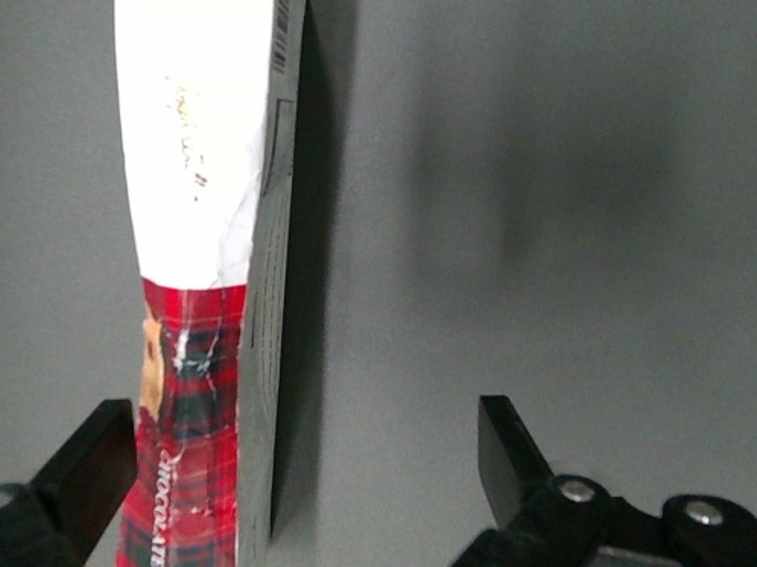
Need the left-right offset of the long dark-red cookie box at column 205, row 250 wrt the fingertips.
24 mm left

